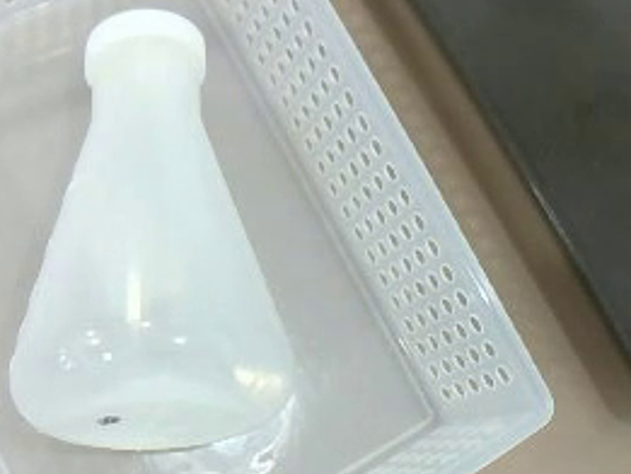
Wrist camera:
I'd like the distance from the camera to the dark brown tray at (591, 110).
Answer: around 47.7 centimetres
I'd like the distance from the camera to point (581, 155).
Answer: around 46.6 centimetres
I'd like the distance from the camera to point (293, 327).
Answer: around 39.3 centimetres
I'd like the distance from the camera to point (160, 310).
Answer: around 28.7 centimetres
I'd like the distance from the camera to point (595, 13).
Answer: around 50.0 centimetres
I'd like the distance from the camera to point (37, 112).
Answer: around 38.4 centimetres
